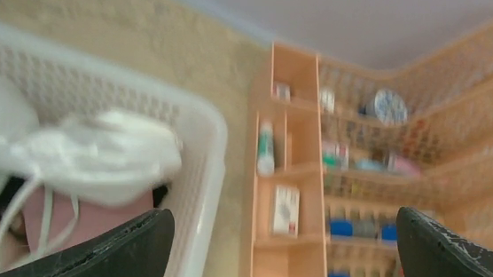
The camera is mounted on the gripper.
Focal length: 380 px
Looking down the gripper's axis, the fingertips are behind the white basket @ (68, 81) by 20 cm.
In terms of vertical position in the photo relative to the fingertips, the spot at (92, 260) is further down.
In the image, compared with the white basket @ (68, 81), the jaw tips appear lower.
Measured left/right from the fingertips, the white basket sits 21 cm to the left.
